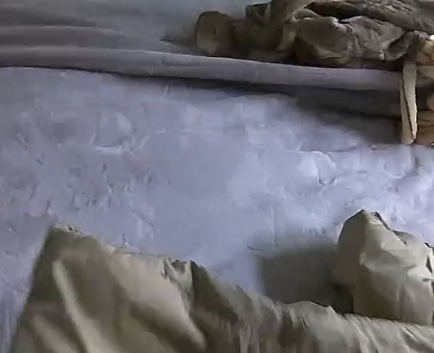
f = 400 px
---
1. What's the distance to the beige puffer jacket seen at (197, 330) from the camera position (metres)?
0.179 m
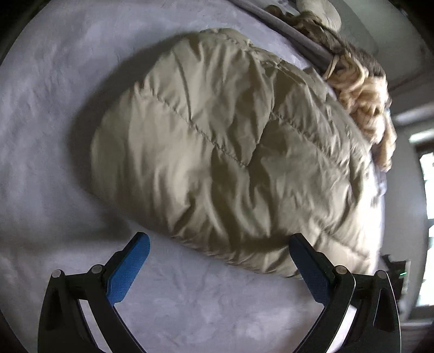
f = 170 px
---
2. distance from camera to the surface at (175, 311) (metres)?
0.114 m
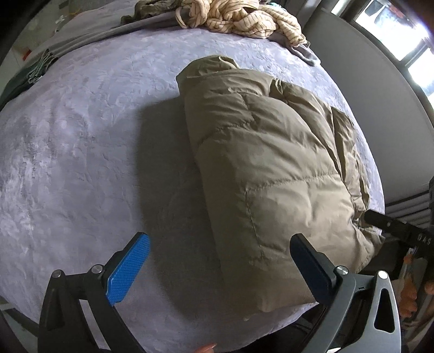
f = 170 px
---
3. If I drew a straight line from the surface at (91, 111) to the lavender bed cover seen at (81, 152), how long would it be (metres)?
0.096 m
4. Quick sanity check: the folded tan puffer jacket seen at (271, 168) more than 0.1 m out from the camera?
Yes
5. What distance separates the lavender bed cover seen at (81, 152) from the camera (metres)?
0.220 m
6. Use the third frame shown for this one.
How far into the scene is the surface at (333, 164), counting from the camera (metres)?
0.168 m
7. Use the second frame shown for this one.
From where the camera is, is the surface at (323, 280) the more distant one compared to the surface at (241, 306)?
No
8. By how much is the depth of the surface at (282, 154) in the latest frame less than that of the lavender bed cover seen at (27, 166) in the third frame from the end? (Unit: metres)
0.169 m
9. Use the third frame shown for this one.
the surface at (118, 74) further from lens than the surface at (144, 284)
Yes
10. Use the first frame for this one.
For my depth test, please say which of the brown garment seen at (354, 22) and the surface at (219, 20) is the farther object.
The surface at (219, 20)
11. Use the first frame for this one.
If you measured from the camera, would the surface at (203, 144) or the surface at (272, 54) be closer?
The surface at (203, 144)
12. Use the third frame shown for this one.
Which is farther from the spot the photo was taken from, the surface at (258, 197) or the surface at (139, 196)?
The surface at (139, 196)
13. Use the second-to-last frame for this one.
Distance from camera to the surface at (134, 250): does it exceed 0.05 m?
Yes
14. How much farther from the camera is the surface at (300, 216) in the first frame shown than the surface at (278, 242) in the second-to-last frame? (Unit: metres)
0.215 m
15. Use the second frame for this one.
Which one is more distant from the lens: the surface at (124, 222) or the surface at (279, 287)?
The surface at (279, 287)
